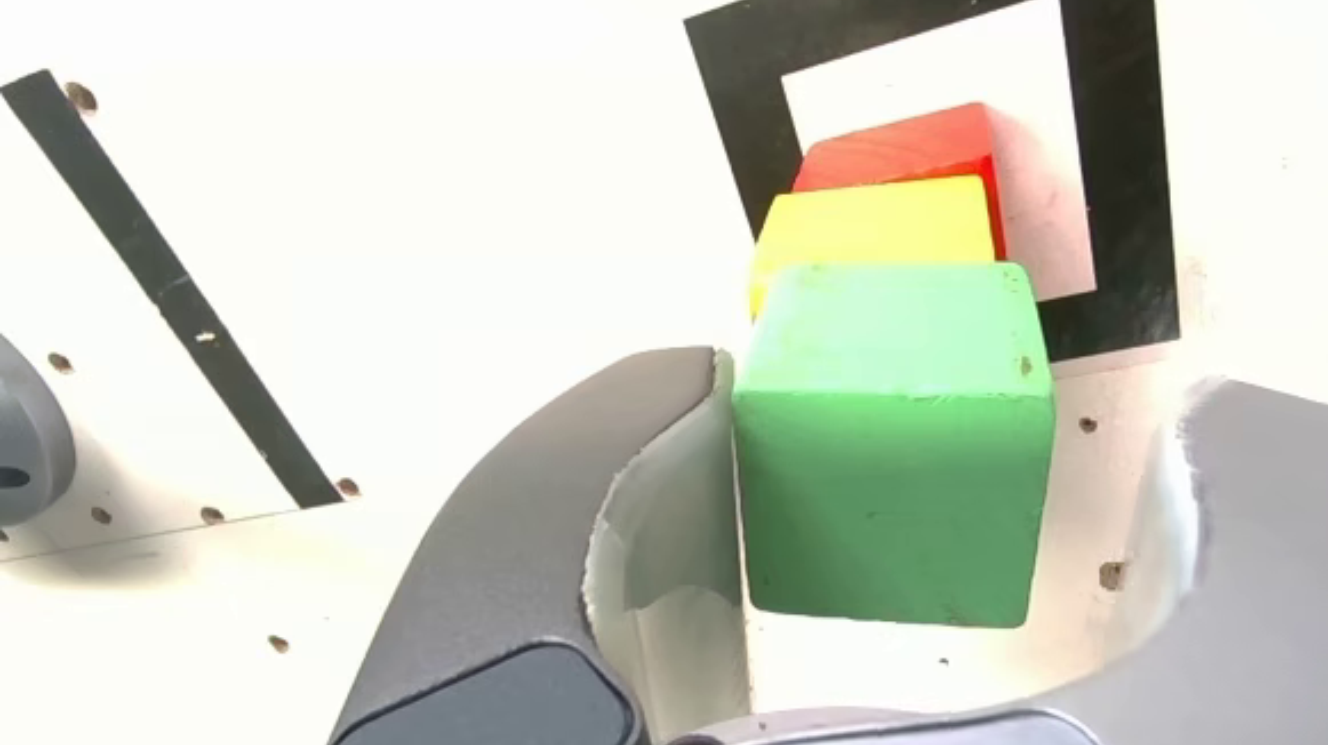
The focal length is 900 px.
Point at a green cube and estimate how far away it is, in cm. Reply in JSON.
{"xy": [897, 417], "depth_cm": 10.3}
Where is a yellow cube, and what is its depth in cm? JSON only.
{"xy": [926, 220], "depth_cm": 15.5}
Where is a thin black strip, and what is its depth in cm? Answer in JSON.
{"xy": [37, 101], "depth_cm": 24.5}
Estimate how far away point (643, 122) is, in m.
0.217
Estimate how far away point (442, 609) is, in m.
0.079
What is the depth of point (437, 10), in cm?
21.1
